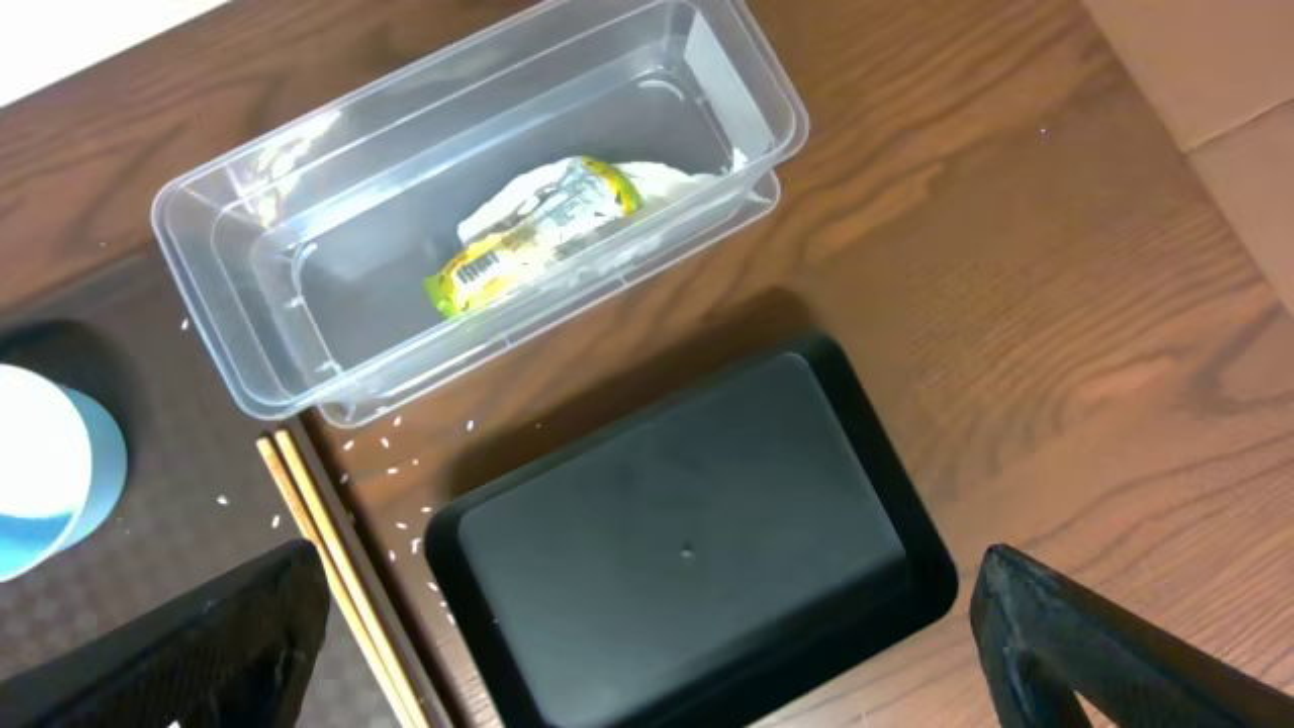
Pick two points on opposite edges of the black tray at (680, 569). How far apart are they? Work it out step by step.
True size: about 27.8 cm
Edges: (479, 669), (900, 467)
Size in pixels = sqrt((900 - 479)^2 + (669 - 467)^2) = 467 px
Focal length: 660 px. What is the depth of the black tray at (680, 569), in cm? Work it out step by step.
Distance from the camera = focal length * true size / size in pixels = 660 * 27.8 / 467 = 39.3 cm
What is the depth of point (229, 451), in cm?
40.3
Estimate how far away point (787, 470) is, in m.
0.415
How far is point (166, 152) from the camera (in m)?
0.425
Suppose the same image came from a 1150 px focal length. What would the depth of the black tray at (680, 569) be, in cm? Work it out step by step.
Distance from the camera = focal length * true size / size in pixels = 1150 * 27.8 / 467 = 68.5 cm
